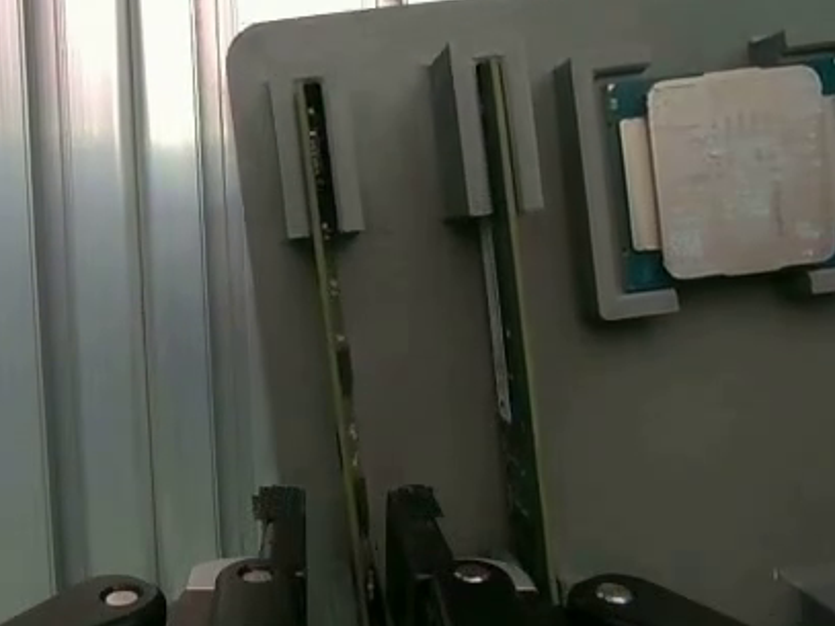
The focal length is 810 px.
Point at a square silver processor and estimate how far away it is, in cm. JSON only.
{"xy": [749, 167], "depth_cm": 17.1}
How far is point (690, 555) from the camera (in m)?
0.187
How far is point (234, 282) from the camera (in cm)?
19.3
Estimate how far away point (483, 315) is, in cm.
18.4
